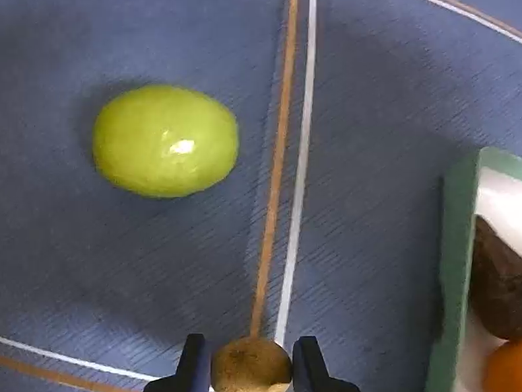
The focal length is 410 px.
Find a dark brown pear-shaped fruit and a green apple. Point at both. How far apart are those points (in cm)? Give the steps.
Dark brown pear-shaped fruit: at (509, 288), depth ≈ 13.2 cm
Green apple: at (160, 139), depth ≈ 12.3 cm
Offset in the image plane ≈ 13.8 cm
Depth offset = 13.2 - 12.3 = 0.9 cm
Total distance = √(offset in the image plane² + depth offset²) = √(13.8² + 0.9²) = 13.8 cm
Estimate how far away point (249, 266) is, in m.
0.148
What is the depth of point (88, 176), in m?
0.145
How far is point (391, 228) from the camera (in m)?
0.158
